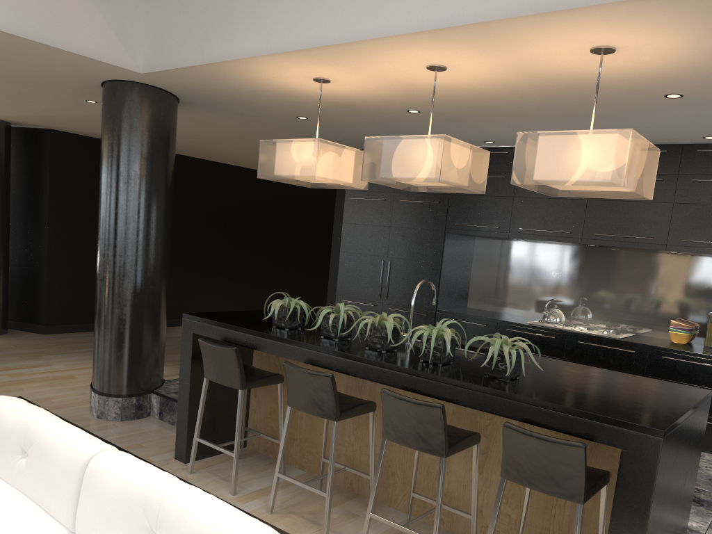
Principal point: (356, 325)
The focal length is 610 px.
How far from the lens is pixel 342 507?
392cm

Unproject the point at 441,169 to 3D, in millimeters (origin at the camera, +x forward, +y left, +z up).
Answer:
(3319, -464, 846)

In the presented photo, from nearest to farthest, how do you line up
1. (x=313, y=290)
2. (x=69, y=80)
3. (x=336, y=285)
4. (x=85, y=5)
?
(x=85, y=5), (x=69, y=80), (x=336, y=285), (x=313, y=290)

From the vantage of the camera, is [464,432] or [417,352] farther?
[417,352]

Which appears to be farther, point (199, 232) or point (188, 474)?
point (199, 232)

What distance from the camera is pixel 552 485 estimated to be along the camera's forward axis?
2.65m

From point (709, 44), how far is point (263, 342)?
2.78m

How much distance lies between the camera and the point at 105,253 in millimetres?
4983

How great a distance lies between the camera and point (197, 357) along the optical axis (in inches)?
169

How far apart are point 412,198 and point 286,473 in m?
3.56

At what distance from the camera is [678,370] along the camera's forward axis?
518 cm

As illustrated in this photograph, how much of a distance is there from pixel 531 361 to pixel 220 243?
7.74 m

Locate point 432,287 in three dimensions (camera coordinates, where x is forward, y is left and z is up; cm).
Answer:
(395, -49, 25)

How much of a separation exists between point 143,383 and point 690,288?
5.02 m

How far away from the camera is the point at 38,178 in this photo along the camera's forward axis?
8144mm

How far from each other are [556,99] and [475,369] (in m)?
2.03

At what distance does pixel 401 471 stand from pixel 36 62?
390 centimetres

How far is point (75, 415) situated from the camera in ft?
17.0

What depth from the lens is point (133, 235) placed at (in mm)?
4955

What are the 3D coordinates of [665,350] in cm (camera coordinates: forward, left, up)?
(524, -264, -21)

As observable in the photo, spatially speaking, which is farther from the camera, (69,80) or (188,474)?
(69,80)

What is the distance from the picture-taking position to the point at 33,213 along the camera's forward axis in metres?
8.23

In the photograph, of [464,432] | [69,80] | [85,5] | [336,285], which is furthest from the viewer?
[336,285]
